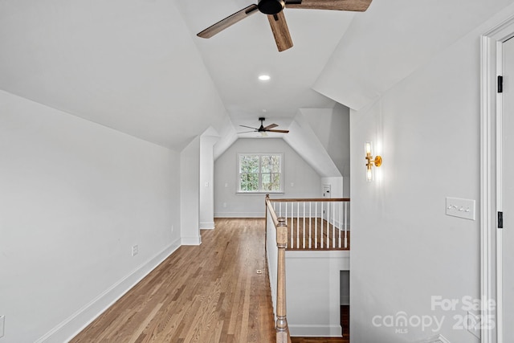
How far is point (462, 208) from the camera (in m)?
1.889
